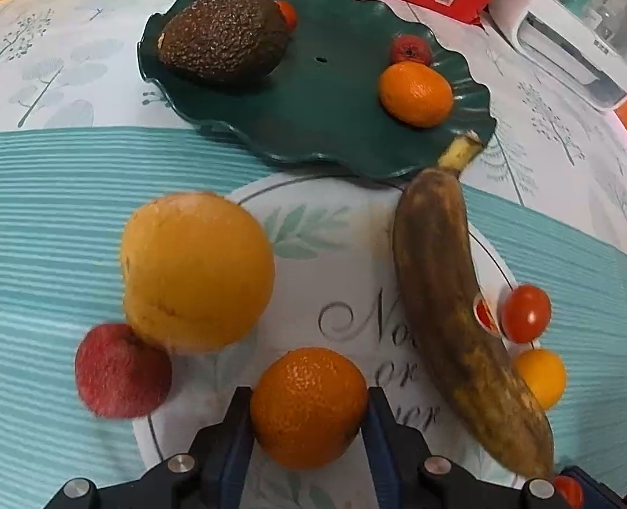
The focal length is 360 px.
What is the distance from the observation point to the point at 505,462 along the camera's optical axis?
0.348 ft

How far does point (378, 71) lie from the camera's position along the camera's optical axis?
232mm

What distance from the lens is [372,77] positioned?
0.739 feet

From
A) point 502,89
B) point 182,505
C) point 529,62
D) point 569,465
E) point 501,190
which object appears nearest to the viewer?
point 182,505

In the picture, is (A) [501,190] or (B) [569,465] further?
(A) [501,190]

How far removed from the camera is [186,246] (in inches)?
3.64

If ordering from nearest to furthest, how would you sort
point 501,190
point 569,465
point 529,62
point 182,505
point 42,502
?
point 182,505
point 42,502
point 569,465
point 501,190
point 529,62

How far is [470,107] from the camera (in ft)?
0.718

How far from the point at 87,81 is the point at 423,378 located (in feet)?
0.867

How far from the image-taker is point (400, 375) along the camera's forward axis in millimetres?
140

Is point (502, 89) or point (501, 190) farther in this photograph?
point (502, 89)

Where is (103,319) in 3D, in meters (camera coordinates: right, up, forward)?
(-0.084, -0.023, 0.122)

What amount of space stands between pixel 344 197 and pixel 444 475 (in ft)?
0.446

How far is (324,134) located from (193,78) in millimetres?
78

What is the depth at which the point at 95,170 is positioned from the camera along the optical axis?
15.2 centimetres

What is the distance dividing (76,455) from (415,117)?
0.772 feet

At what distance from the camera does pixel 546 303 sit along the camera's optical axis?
148 mm

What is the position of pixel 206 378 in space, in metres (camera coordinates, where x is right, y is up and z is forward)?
(-0.040, -0.045, 0.122)

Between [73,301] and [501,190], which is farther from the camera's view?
[501,190]

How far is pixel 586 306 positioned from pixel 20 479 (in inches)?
13.15

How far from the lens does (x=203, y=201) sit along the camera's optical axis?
0.334ft

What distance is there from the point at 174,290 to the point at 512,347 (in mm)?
160

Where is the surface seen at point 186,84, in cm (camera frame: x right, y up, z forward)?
(-6.5, 9.3, 16.5)
